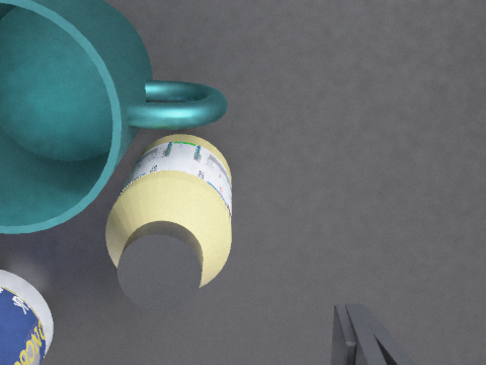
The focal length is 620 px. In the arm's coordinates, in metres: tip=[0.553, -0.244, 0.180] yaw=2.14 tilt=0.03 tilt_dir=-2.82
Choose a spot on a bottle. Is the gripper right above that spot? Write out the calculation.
Bottle: pixel (171, 222)
Going straight down, the gripper lands at: (173, 180)
Offset right in the image ≈ 0.000 m
Offset up in the image ≈ -0.011 m
Image right, in the arm's axes = (cos(yaw), sin(yaw)) = (cos(2.14), sin(2.14)) = (-0.539, 0.842)
Image up, in the arm's axes = (-sin(yaw), cos(yaw)) = (-0.842, -0.539)
Move = offset right × image right + offset up × image up = 0.000 × (-0.539, 0.842) + (-0.011) × (-0.842, -0.539) = (0.009, 0.006) m
New position = tip + move = (0.553, -0.244) + (0.009, 0.006) = (0.562, -0.238) m
Distance to move = √(0.009² + 0.006²) = 0.011 m
Lined up (within 0.02 m)? 0.011 < 0.02, so yes
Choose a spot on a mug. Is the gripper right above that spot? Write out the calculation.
Mug: pixel (25, 106)
Going straight down, the gripper lands at: (173, 180)
Offset right in the image ≈ -0.079 m
Offset up in the image ≈ 0.015 m
Image right, in the arm's axes = (cos(yaw), sin(yaw)) = (cos(2.14), sin(2.14)) = (-0.539, 0.842)
Image up, in the arm's axes = (-sin(yaw), cos(yaw)) = (-0.842, -0.539)
Move = offset right × image right + offset up × image up = -0.079 × (-0.539, 0.842) + 0.015 × (-0.842, -0.539) = (0.030, -0.075) m
New position = tip + move = (0.553, -0.244) + (0.030, -0.075) = (0.583, -0.319) m
Distance to move = √(0.030² + (-0.075)²) = 0.081 m
Lined up (within 0.02 m)? 0.081 ≥ 0.02, so no
